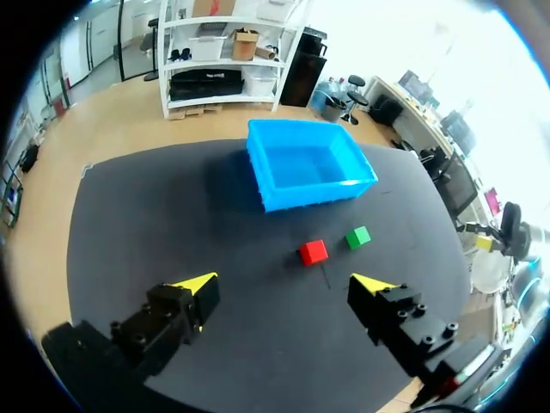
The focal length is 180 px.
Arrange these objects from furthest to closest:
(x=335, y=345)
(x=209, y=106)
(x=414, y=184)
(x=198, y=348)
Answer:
(x=209, y=106), (x=414, y=184), (x=335, y=345), (x=198, y=348)

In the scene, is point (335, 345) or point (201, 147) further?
point (201, 147)

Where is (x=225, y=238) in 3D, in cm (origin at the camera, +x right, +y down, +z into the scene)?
(-8.8, 4.3, 26.5)

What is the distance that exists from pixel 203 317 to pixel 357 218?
0.340 metres

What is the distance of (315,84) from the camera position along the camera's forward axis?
1.638 meters

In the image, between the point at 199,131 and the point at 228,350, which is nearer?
the point at 228,350

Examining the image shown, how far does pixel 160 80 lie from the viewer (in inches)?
37.19

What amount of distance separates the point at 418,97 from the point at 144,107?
11.350ft

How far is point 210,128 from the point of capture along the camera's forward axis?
134.1cm

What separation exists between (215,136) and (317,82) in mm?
1367

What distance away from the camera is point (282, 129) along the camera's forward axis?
0.339m

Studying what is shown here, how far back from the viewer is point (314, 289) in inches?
10.29

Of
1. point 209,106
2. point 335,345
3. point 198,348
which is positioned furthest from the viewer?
point 209,106

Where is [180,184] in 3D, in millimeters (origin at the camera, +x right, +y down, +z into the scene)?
(-185, -47, 285)

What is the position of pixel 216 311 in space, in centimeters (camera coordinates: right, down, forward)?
(-9.3, 14.0, 21.0)

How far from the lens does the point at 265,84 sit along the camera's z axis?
1.404 m

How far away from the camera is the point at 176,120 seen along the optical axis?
1.304 metres

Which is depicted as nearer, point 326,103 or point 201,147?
point 201,147

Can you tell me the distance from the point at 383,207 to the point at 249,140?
34.0 cm

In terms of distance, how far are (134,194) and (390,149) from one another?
77.3cm

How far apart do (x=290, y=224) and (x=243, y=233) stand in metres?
0.079

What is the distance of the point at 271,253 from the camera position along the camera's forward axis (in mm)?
274

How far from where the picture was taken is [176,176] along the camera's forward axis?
0.953 ft
